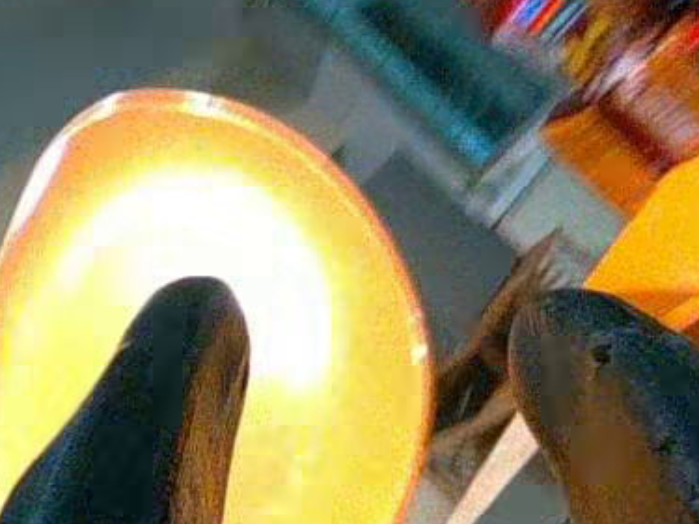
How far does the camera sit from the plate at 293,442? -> about 22.3 centimetres
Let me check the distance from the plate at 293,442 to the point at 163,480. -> about 16.4 centimetres
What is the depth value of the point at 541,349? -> about 9.5 centimetres
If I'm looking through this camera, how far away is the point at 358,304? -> about 21.8 centimetres
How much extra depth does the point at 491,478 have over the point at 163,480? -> about 42.4 centimetres
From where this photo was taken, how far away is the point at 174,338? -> about 8.2 centimetres
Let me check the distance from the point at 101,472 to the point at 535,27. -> about 58.5 centimetres
